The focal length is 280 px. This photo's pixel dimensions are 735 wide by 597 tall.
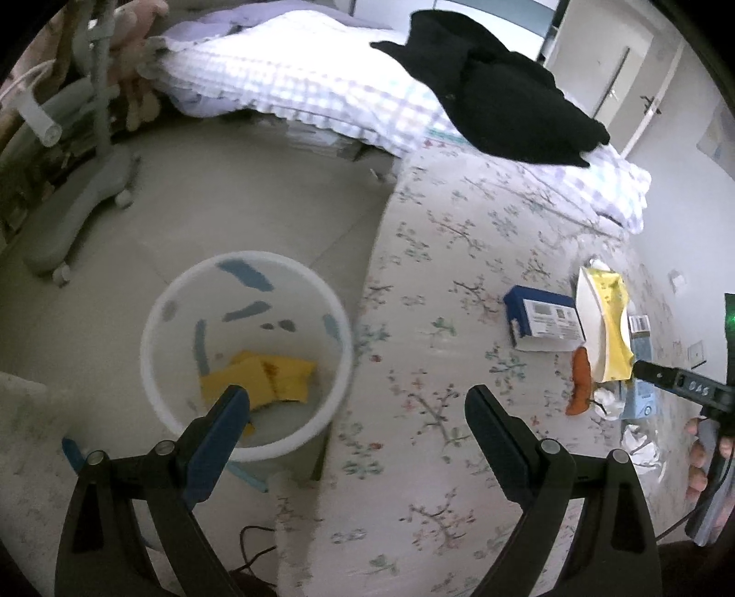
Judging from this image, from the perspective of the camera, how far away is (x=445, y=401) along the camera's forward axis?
0.198 meters

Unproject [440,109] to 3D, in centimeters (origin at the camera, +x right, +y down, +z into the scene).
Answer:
(13.8, -34.5, 38.4)

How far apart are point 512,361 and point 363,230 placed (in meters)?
0.536

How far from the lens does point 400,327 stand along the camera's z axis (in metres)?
0.225

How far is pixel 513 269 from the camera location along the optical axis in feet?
0.900

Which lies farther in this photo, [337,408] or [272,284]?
[272,284]

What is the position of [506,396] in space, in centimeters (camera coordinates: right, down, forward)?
(12.1, 7.1, 20.4)

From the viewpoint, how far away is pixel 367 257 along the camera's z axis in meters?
0.641

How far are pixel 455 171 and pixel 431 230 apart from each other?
135 millimetres

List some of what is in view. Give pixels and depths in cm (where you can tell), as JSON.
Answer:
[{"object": "floral sheet", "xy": [460, 276], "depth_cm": 25.8}, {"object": "black garment", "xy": [501, 101], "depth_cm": 31.8}, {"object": "black cable", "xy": [262, 551]}, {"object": "checked quilt", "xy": [299, 87], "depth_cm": 46.8}, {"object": "white bin", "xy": [248, 358]}]

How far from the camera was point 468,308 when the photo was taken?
0.240m

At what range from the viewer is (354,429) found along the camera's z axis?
0.605 feet

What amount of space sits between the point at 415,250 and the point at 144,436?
553mm

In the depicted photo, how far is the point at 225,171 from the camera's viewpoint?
72.2 centimetres

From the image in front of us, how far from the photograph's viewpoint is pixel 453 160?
1.106 feet

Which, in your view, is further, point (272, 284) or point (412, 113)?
point (412, 113)

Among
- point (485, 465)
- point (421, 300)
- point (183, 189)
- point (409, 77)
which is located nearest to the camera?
point (485, 465)

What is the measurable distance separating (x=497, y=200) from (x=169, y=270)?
66.3cm
